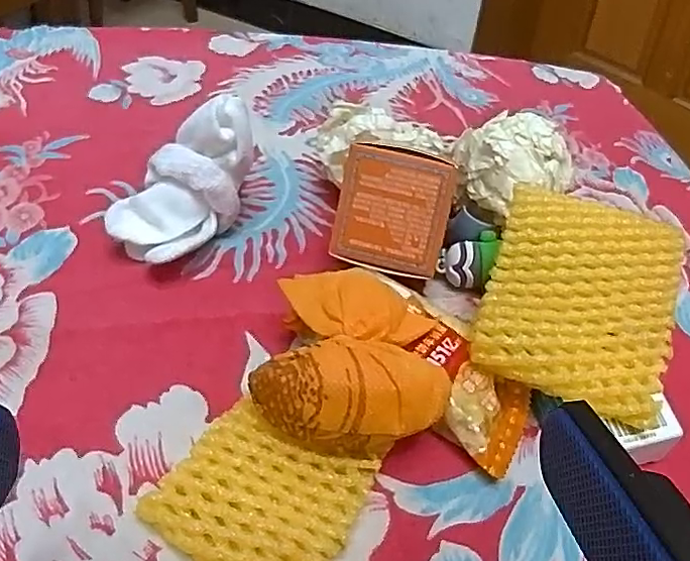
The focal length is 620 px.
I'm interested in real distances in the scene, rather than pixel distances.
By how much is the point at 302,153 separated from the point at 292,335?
0.14 m

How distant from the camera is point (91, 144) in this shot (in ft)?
1.08

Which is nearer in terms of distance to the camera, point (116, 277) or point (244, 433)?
point (244, 433)

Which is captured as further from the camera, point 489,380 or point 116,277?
point 116,277

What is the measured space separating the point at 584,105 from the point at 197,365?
1.267 feet

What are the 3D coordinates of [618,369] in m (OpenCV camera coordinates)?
(0.100, 0.034, 0.211)

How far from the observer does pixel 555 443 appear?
112mm

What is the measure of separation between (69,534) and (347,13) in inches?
68.82

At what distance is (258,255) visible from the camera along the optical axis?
0.28 meters

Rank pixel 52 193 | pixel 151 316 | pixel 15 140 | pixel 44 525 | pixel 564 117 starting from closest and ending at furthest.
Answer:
pixel 44 525 < pixel 151 316 < pixel 52 193 < pixel 15 140 < pixel 564 117

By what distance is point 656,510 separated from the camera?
0.262 feet

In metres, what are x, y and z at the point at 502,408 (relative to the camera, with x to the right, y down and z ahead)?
(0.059, 0.048, 0.225)

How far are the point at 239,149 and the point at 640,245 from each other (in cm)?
17.2

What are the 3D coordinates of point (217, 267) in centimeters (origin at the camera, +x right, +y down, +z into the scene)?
(-5.7, -0.5, 27.3)

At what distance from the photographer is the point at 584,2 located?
148.4 cm

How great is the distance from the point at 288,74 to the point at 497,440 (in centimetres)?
30.9

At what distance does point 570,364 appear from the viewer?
21.2cm

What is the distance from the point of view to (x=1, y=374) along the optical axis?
0.21 meters

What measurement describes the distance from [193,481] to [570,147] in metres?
0.34

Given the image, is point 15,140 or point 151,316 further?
point 15,140

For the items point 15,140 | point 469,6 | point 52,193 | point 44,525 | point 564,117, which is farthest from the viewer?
point 469,6

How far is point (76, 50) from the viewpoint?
417mm

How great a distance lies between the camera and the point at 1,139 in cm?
32.3
